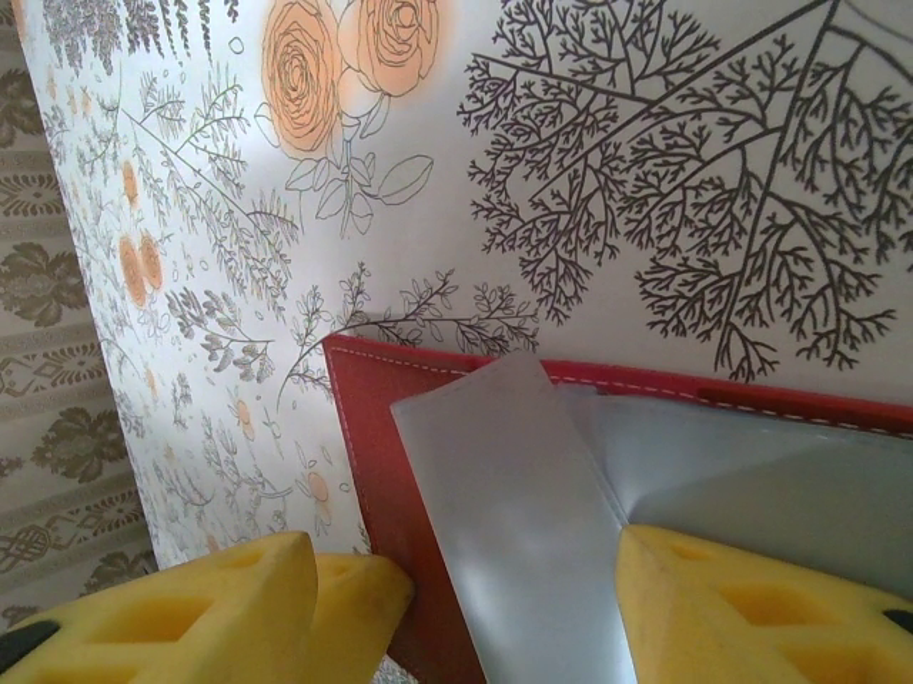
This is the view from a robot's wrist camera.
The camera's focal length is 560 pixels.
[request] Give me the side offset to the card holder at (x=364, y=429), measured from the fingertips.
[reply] 1 in to the left
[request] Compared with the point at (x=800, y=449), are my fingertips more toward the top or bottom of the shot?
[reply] bottom
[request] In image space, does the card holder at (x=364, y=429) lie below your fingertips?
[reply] no
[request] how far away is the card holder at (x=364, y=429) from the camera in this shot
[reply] approximately 6 in
